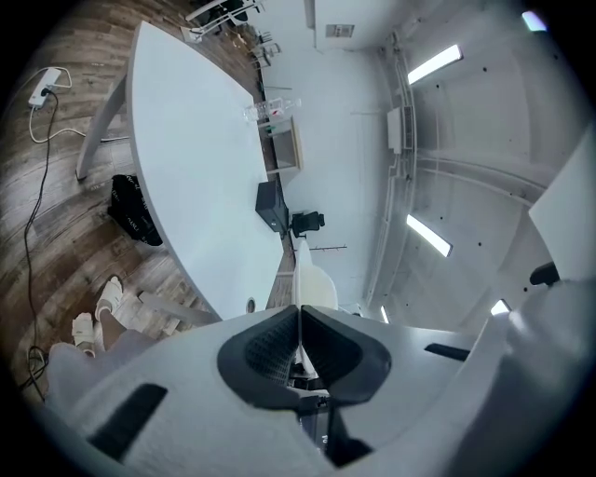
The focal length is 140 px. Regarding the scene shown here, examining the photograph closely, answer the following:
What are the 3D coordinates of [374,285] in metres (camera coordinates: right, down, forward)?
(2.416, 1.500, 4.006)

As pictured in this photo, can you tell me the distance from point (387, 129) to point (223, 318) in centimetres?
405.2

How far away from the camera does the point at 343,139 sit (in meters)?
2.672

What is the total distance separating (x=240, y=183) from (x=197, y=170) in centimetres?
18.1

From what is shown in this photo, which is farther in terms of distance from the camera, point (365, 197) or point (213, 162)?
point (365, 197)

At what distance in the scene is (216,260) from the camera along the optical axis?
28.9cm

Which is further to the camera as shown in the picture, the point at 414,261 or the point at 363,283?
the point at 363,283

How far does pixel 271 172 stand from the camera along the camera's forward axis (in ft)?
7.874

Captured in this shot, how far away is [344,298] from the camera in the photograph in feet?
17.266

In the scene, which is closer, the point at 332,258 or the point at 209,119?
the point at 209,119

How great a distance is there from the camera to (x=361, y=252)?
4.105 meters

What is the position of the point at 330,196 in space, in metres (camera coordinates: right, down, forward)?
(0.791, -1.039, 3.360)

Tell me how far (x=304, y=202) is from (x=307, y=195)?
0.205m

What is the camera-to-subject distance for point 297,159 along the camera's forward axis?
87.63 inches

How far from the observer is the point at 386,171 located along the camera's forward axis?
2.898m

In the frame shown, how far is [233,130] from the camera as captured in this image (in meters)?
0.360

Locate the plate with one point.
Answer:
(308, 280)

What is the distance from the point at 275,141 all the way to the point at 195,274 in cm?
351.5
